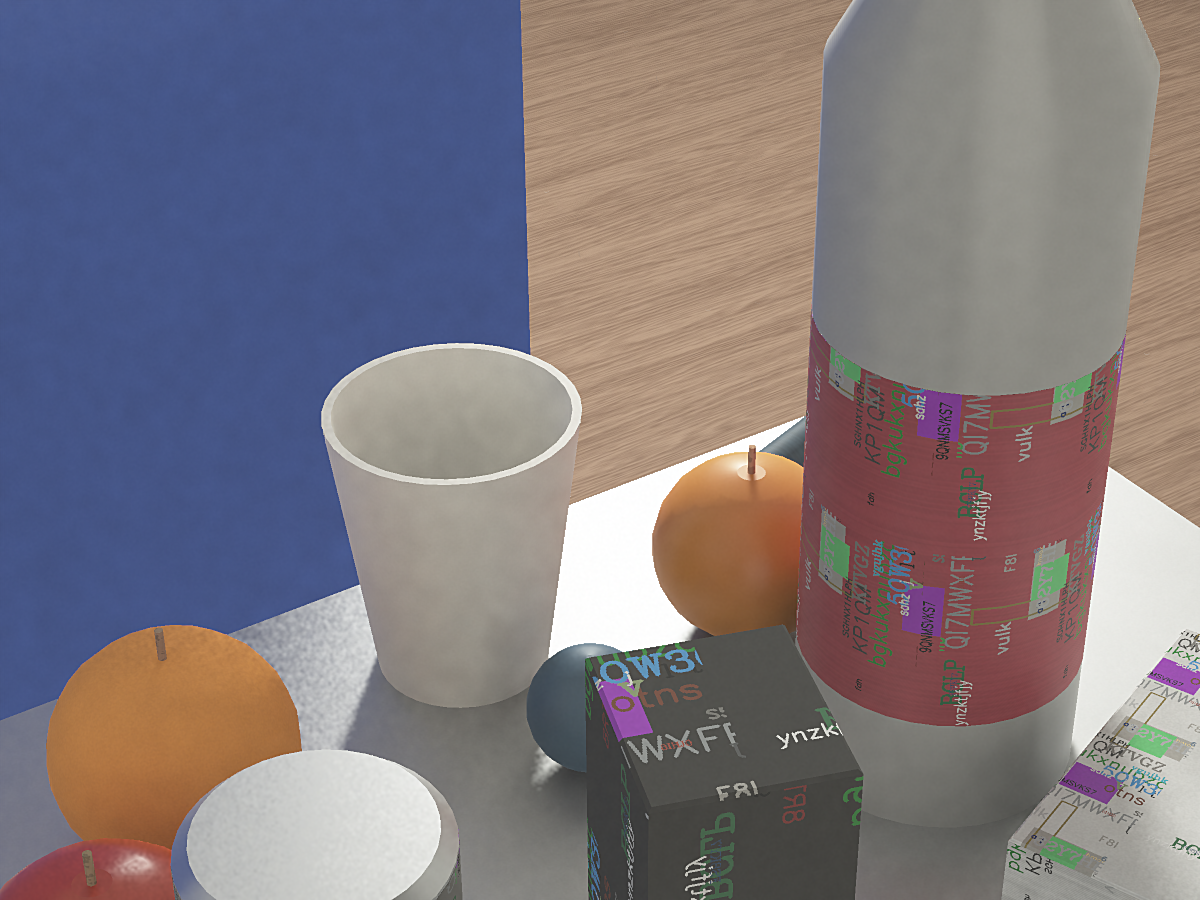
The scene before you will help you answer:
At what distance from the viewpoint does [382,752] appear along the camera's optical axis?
2.484ft

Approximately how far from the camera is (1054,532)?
67.3 cm

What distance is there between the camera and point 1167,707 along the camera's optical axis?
2.330 feet

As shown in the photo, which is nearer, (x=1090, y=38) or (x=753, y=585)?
(x=1090, y=38)

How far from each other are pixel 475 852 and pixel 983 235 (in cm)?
24.5

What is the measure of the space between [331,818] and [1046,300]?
0.752 ft

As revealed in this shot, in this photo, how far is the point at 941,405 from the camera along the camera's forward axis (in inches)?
25.35

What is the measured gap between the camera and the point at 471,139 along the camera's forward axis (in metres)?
1.205

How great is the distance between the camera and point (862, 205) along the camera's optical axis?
628 mm

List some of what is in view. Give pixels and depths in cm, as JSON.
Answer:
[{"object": "cup", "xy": [461, 538], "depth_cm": 72.6}]

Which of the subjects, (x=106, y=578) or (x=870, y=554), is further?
(x=106, y=578)

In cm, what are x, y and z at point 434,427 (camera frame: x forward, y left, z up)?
(78.8, 5.4, 0.7)

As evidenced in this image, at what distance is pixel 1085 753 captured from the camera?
2.275ft

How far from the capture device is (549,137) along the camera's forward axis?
3099mm

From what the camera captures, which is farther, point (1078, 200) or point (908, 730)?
point (908, 730)

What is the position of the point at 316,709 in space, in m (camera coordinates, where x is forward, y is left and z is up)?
(0.775, 0.092, -0.084)

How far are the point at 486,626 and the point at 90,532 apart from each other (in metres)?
0.487

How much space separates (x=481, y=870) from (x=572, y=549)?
16.3 centimetres
